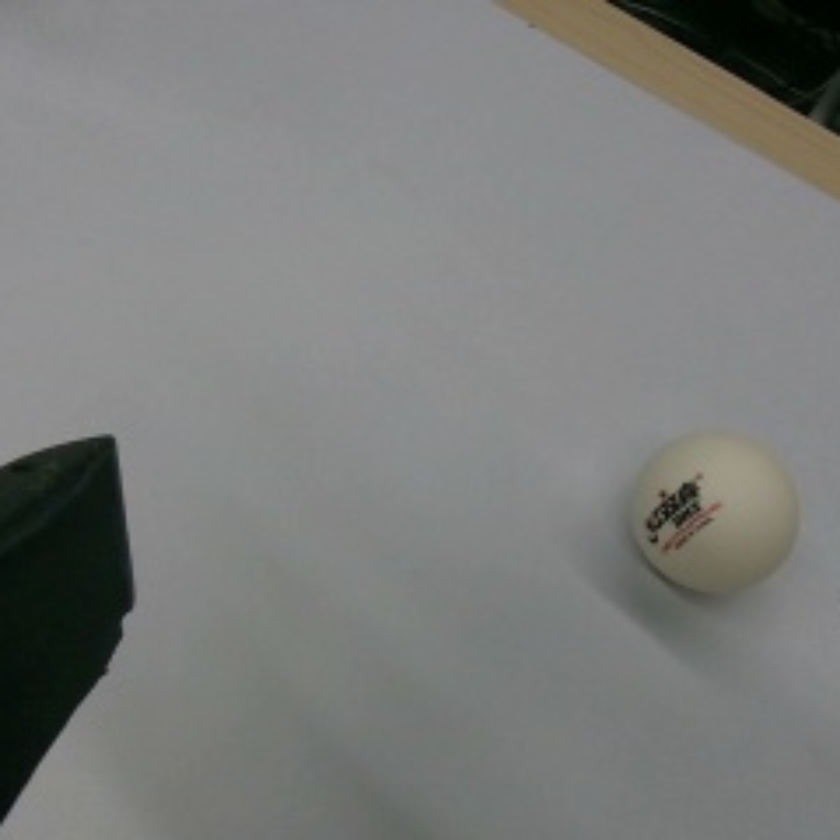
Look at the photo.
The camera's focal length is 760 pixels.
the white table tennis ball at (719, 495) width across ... 1.5 inches
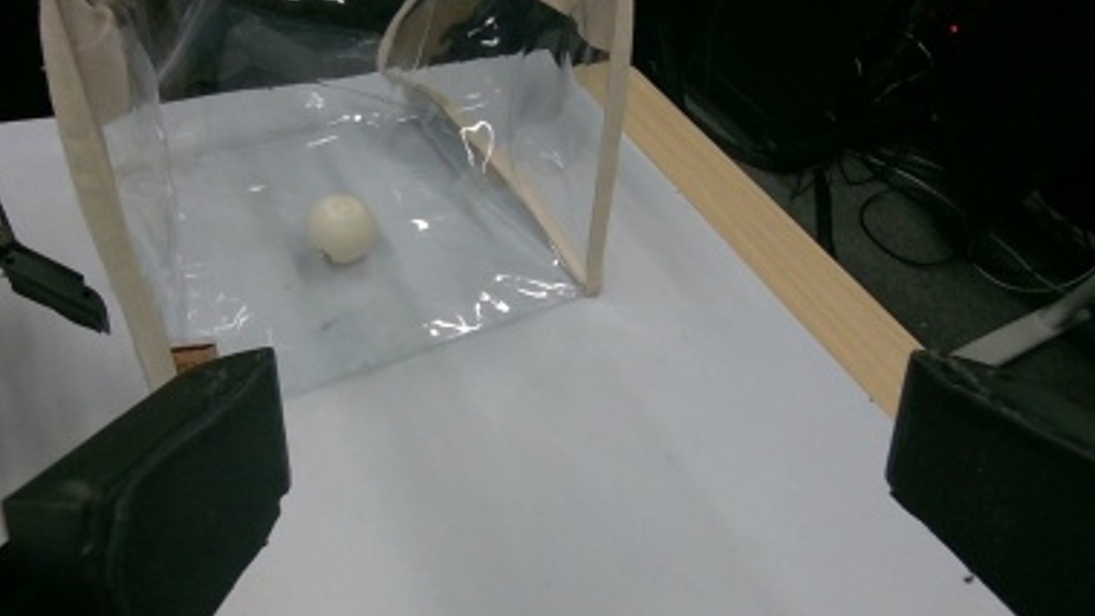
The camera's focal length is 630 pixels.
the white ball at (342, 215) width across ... 1.7 inches
